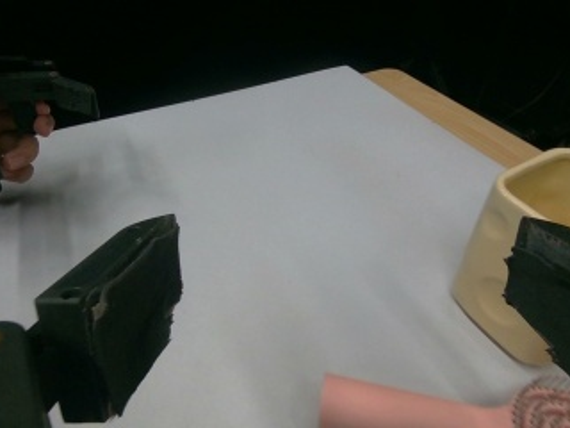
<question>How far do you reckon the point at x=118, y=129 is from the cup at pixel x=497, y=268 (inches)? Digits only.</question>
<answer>17.3</answer>
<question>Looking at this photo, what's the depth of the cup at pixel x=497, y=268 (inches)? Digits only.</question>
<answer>8.8</answer>
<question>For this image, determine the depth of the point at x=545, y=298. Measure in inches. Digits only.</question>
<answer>3.0</answer>
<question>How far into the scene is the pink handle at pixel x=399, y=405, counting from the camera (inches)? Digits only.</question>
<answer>8.1</answer>
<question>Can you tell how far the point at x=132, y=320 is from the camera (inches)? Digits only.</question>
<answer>2.8</answer>
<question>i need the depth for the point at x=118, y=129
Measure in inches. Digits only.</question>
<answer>18.9</answer>
